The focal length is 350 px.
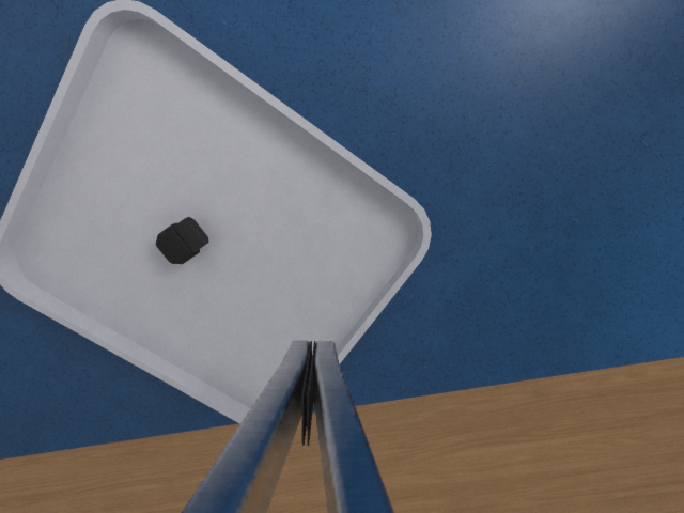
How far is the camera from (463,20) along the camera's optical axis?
0.769ft

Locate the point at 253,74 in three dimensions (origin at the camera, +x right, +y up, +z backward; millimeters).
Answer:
(-62, 128, -244)

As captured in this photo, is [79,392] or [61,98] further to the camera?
[79,392]

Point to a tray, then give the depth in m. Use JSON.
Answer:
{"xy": [221, 170], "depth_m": 0.259}

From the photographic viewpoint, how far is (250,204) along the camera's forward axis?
0.266m

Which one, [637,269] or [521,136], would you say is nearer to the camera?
[521,136]

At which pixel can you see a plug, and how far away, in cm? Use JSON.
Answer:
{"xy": [182, 241], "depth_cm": 25.8}

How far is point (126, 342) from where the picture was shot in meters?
0.294

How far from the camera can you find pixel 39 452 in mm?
335

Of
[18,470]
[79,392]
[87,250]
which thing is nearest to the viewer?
[87,250]

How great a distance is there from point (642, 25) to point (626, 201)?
0.389 feet

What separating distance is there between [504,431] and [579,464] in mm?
370

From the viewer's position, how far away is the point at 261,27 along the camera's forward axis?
23.7 cm

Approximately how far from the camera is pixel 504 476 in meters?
1.477

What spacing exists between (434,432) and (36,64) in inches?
61.64

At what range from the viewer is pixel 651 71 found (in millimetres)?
242

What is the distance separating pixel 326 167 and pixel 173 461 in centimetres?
168.0

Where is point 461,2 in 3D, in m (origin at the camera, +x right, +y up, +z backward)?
(0.079, 0.168, -0.232)

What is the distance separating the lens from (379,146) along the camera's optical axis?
0.842 feet
